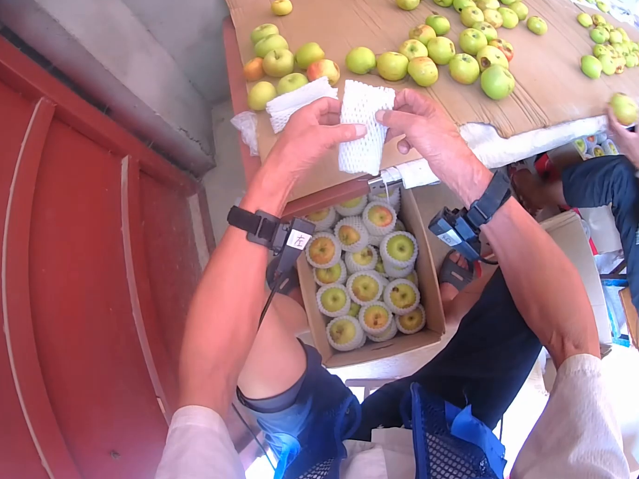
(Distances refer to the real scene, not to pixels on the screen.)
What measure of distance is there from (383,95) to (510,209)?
20.9cm

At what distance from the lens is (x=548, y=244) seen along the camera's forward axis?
0.779ft

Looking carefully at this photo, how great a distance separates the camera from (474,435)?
0.25m

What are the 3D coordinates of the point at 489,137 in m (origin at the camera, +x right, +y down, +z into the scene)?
(0.301, -0.190, 0.424)

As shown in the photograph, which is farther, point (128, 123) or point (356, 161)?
point (128, 123)

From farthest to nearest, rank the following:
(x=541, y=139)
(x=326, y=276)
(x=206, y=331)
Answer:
(x=326, y=276), (x=541, y=139), (x=206, y=331)

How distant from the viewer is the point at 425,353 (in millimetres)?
740

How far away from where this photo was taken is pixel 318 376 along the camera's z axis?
0.43 meters

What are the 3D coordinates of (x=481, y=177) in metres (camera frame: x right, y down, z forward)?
(0.173, -0.071, 0.267)

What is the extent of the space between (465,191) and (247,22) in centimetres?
76.1

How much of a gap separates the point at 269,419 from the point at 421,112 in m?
0.48

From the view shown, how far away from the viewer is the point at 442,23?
47.0cm

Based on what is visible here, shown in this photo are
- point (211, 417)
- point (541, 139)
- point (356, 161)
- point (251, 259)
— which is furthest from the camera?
point (541, 139)

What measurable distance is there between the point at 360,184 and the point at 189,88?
0.85 meters

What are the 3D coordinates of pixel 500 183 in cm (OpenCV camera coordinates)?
(19.3, -6.5, 25.8)

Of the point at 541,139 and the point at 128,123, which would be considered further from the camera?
the point at 128,123

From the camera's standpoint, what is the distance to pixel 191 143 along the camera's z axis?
835mm

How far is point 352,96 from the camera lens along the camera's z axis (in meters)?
0.33

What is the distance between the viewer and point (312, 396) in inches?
15.47

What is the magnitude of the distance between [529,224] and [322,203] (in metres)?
0.31

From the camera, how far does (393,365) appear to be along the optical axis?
0.75 meters

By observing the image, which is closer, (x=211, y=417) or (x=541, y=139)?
(x=211, y=417)

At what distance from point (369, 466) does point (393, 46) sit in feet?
2.45
